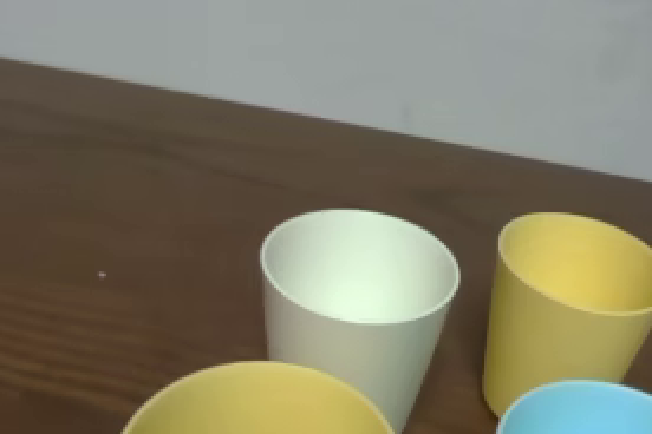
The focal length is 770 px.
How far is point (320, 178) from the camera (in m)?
0.527
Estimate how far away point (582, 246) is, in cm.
35.5
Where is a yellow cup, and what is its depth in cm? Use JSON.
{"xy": [584, 279], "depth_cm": 35.8}
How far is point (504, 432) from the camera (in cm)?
23.6
